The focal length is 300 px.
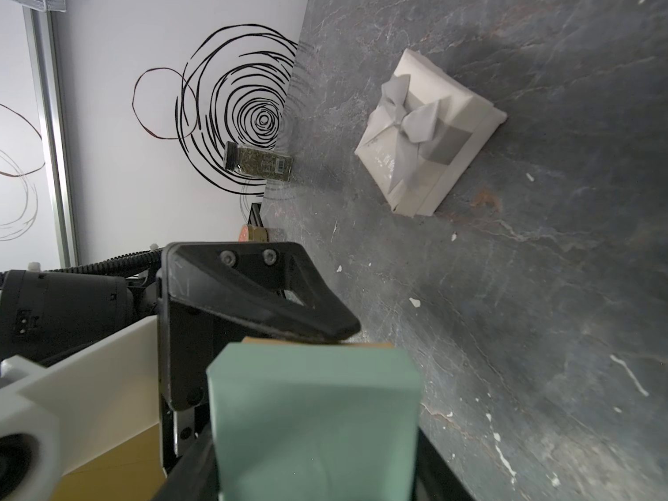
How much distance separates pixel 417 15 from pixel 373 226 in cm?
16.6

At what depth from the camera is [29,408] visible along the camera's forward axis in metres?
0.091

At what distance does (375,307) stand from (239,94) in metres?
0.517

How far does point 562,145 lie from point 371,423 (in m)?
0.158

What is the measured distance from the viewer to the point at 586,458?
0.135 metres

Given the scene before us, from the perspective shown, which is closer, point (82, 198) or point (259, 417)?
point (259, 417)

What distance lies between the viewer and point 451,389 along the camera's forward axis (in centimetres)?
19.5

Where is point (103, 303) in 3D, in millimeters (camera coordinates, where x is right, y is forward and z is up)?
(-140, 169, -30)

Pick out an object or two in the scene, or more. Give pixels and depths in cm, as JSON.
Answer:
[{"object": "lid", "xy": [314, 426], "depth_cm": 6.7}]

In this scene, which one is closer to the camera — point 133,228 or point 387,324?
point 387,324

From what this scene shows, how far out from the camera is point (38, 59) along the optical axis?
17.10 inches

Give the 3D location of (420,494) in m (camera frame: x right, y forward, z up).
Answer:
(0.020, 0.070, -0.053)

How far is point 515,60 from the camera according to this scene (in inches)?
7.03

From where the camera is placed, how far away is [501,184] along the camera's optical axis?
0.179m

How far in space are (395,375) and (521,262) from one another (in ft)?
0.426

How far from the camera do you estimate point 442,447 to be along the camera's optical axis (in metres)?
0.197

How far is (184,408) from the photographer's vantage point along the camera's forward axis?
5.16 inches

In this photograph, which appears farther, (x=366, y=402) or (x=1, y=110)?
(x=1, y=110)
